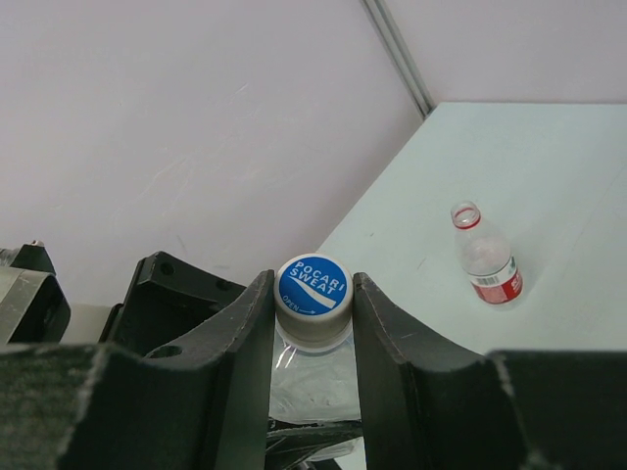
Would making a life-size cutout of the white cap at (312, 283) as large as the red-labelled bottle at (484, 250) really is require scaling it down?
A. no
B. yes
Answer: A
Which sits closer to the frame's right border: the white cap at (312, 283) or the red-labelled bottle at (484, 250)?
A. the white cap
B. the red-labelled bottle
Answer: B
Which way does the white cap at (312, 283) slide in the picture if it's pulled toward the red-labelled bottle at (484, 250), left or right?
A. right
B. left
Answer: A
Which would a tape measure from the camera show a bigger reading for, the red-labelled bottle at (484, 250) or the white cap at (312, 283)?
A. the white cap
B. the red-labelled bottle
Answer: B
